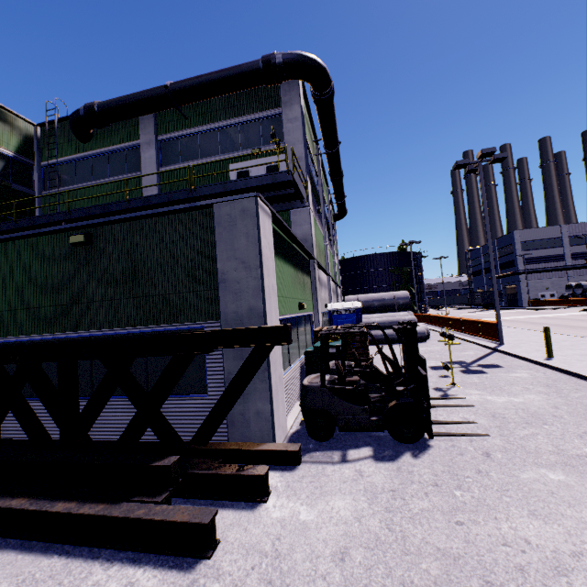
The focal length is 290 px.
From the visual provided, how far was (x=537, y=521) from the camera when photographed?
348 cm

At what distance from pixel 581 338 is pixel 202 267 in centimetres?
1898

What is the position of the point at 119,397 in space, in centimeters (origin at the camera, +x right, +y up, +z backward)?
(-395, -237, -667)

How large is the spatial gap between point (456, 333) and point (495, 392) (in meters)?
14.8

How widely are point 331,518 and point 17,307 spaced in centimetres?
858

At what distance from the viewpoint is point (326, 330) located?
7.01 metres

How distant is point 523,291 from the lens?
187 feet

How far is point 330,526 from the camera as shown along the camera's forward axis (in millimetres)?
3678

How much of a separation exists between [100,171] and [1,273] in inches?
472

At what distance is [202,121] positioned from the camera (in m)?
15.5

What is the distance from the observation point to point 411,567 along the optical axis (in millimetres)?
3016

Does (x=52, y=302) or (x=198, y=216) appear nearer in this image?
(x=198, y=216)

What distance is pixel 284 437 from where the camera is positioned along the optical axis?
624 centimetres

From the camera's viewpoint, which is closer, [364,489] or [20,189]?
[364,489]

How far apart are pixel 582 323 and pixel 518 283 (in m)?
40.1

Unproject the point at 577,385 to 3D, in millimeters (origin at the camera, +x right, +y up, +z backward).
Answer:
(7972, -2589, -8242)

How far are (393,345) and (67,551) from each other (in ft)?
59.2

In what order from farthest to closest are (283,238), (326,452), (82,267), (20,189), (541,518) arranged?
(20,189) → (283,238) → (82,267) → (326,452) → (541,518)

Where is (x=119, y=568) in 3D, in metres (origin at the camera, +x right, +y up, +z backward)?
(-1.95, -3.08, -3.29)

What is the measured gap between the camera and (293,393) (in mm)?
8352

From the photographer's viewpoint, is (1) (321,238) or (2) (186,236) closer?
(2) (186,236)

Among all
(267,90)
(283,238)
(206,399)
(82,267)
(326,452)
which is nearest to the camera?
(326,452)

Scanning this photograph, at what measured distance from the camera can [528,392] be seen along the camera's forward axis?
26.3ft
